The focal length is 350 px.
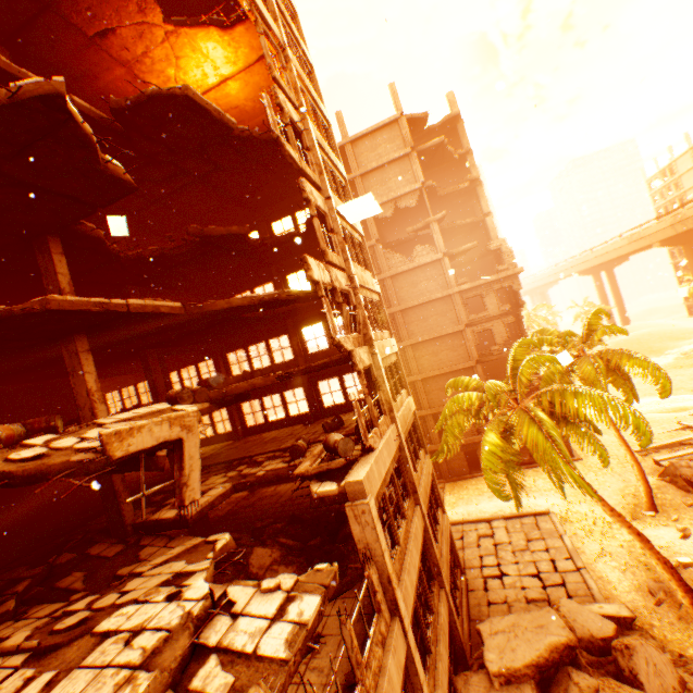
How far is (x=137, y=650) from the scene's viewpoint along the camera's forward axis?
15.1ft

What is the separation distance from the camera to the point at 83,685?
425cm

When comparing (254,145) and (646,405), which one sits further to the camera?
(646,405)

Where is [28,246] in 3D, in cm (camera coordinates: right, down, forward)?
(-971, -307, 1061)

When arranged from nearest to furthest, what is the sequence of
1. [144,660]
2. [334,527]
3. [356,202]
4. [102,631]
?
[356,202] → [144,660] → [102,631] → [334,527]

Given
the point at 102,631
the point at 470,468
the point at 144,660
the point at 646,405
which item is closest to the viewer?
the point at 144,660

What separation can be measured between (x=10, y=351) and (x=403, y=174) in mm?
28763

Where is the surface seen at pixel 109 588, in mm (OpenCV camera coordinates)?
(-5077, 5161, 7453)

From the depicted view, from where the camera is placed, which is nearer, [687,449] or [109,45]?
[109,45]

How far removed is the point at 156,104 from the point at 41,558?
42.9ft

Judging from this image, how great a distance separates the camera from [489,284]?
28.4 m

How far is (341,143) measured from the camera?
30813 millimetres

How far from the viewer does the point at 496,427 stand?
1515cm

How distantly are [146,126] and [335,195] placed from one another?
6.95m

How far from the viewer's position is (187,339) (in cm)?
1610

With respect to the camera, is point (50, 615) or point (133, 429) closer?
point (133, 429)

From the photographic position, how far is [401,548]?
380 inches

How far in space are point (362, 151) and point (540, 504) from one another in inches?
1202

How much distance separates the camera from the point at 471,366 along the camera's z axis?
28.8 m

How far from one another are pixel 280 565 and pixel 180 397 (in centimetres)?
588

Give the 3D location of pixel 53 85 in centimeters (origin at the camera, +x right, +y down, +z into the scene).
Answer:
(-518, -463, 614)

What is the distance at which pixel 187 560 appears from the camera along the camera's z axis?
7.83 metres

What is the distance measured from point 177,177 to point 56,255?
5899 mm
